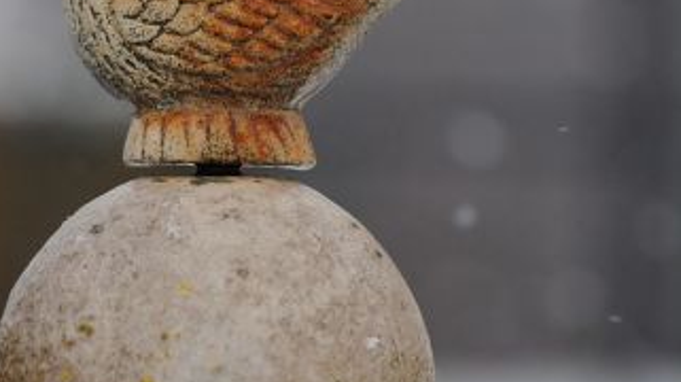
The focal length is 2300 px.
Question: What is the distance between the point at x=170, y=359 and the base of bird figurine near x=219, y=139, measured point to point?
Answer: About 5.9 cm apart.

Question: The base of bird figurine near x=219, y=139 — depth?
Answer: About 50.6 cm from the camera.

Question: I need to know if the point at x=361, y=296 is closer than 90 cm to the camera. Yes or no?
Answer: Yes.

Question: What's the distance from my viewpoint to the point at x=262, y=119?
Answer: Maybe 51.1 cm.

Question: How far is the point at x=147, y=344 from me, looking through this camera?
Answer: Looks like 47.3 cm.

